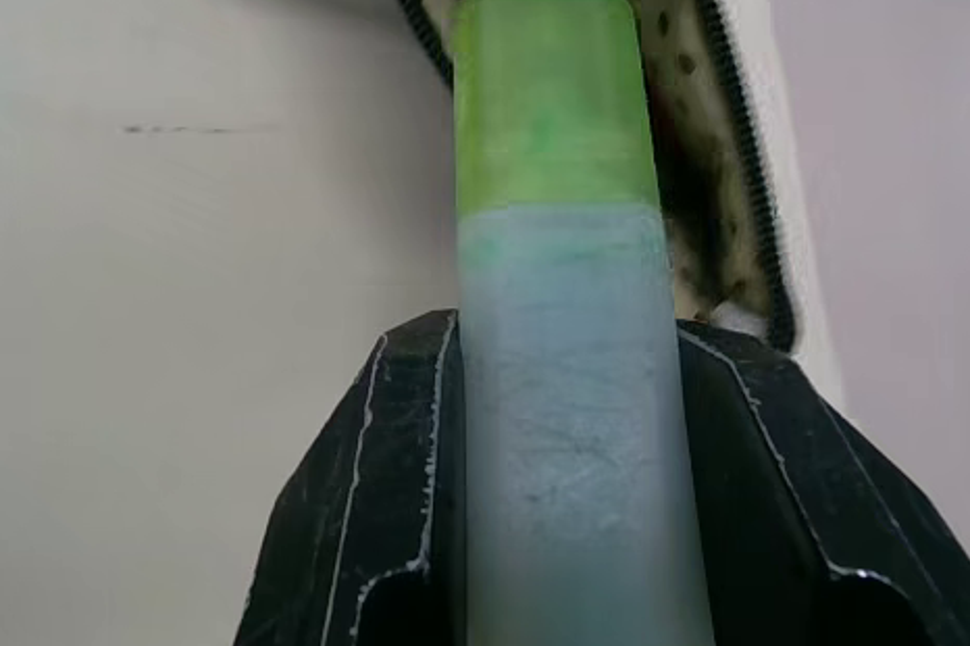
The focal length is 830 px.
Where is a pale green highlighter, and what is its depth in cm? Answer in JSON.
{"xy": [588, 622], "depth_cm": 7.5}
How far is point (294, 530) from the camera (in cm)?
6.2
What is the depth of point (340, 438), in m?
0.069
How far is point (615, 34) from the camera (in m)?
0.105
